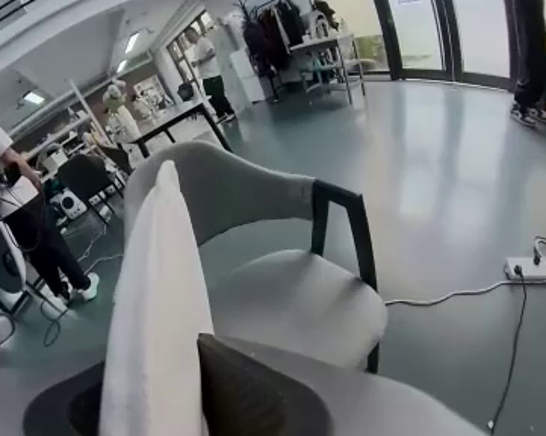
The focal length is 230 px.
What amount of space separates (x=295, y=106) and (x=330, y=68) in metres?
0.668

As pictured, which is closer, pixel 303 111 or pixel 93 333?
pixel 93 333

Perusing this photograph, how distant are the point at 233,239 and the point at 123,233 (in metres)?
1.141

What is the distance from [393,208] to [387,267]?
0.402 metres

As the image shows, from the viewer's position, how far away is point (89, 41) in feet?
8.172

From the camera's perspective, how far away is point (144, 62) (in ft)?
13.274

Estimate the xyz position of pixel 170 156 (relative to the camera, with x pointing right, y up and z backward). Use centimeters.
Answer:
(-23.7, 15.1, -49.8)

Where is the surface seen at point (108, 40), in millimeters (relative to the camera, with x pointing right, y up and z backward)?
(-2766, 3502, -2905)

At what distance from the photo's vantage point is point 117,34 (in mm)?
2860

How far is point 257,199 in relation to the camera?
0.561m

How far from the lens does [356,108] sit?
8.194 ft

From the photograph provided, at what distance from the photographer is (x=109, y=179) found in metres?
1.641

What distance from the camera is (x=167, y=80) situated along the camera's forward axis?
14.805 feet

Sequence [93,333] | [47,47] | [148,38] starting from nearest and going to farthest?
[93,333]
[47,47]
[148,38]

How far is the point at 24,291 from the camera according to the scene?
1254mm

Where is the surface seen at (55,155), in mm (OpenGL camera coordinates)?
(-2899, 938, -2132)

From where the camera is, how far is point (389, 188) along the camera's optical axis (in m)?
1.417

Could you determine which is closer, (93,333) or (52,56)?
(93,333)

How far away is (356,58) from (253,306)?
10.308ft

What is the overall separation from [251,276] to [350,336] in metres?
0.266

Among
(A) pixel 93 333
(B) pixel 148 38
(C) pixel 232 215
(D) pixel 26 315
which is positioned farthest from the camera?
(B) pixel 148 38

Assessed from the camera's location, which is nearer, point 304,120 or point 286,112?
point 304,120

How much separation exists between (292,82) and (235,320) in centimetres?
374.7
